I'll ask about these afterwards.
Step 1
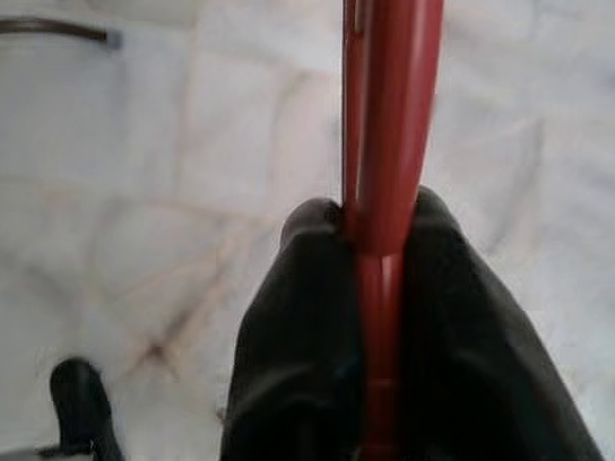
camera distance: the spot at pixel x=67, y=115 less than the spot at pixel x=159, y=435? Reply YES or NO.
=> NO
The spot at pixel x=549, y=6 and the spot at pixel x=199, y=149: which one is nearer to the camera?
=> It looks like the spot at pixel x=199, y=149 is nearer.
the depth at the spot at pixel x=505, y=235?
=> 0.736 m.
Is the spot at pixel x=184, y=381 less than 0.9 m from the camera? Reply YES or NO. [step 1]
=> YES
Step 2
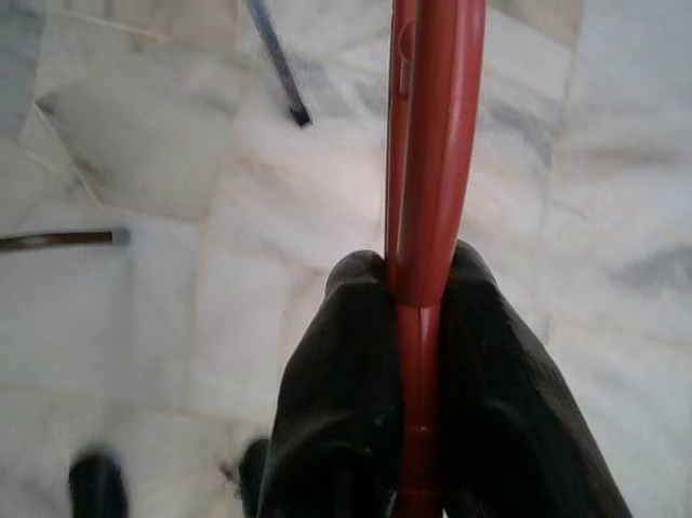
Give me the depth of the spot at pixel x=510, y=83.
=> Its depth is about 0.797 m.
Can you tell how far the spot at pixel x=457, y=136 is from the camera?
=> It's 0.061 m away.
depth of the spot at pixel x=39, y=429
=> Maybe 0.652 m.
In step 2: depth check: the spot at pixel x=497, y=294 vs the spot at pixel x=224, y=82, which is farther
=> That would be the spot at pixel x=224, y=82.
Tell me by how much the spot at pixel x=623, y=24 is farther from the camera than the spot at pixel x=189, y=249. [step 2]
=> 0.140 m, approximately.
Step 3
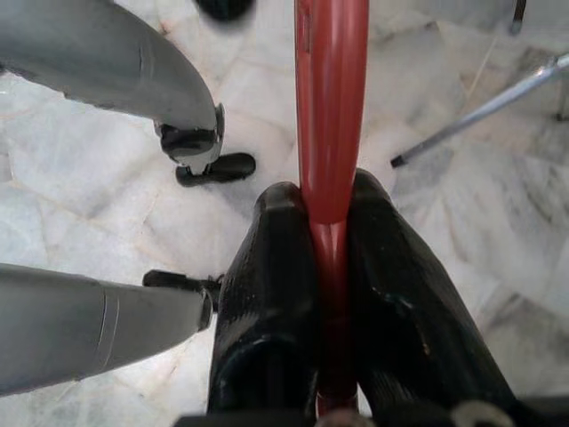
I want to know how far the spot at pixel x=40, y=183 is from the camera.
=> About 0.919 m from the camera.
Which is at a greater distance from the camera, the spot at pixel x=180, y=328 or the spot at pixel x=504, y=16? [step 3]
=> The spot at pixel x=504, y=16 is the farther one.
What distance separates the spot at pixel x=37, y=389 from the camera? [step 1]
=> The depth is 0.632 m.
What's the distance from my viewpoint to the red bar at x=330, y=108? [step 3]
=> Maybe 0.061 m.
